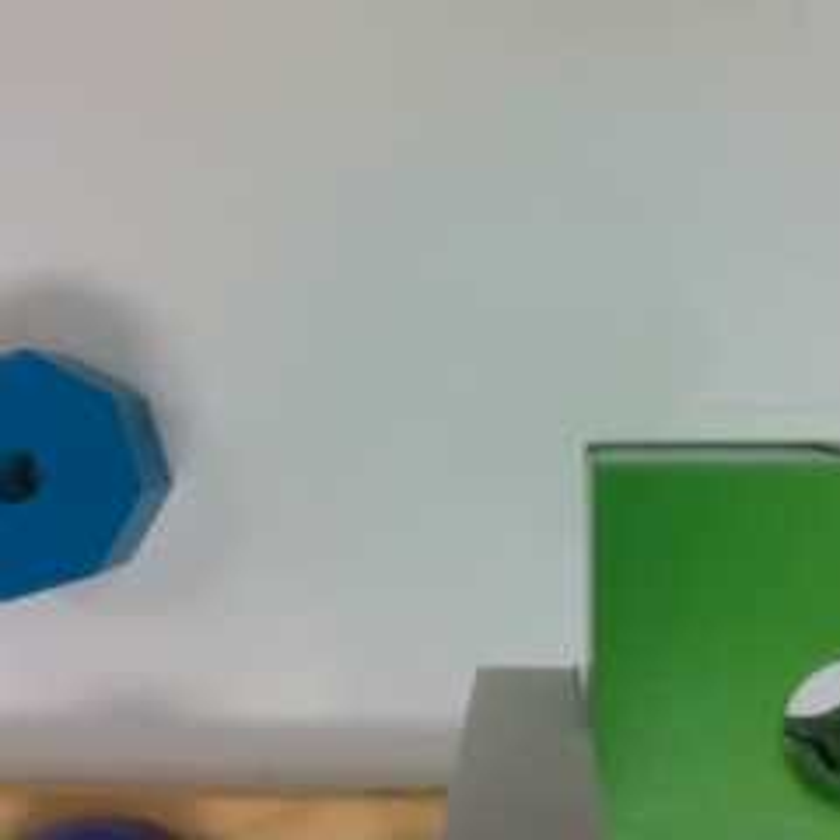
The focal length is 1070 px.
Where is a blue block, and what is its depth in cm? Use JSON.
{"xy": [68, 474], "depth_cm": 31.9}
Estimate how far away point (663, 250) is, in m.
0.350
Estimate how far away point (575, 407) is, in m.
0.350
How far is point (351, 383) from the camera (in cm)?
34.8
